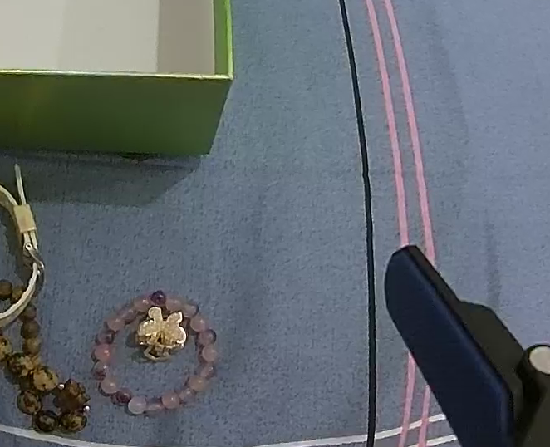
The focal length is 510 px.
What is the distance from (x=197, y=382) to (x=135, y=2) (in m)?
0.201

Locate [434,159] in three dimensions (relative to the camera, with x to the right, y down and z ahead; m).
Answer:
(0.093, -0.033, 0.285)

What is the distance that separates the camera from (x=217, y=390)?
0.741ft

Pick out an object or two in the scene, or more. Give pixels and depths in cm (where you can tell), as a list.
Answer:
- brown bead bracelet (33,365)
- gold flower (158,352): 21.8 cm

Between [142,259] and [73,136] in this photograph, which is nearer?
[73,136]

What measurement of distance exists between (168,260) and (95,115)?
0.251 feet

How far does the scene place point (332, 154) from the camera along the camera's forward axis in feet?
0.885

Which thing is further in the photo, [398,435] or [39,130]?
[398,435]

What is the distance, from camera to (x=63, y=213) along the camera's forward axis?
0.740 ft

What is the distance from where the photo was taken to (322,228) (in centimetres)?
25.8

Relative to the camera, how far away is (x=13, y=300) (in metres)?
0.206

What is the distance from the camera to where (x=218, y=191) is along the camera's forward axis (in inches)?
9.77

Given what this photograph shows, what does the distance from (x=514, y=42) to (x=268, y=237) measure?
0.236 metres

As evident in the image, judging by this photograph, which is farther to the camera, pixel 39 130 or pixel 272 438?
pixel 272 438

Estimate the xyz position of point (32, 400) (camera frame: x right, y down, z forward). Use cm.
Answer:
(-9.9, 8.2, 19.6)

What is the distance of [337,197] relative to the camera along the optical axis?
26.4cm

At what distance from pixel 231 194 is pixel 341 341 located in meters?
0.091

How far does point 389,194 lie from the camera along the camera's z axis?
273 millimetres
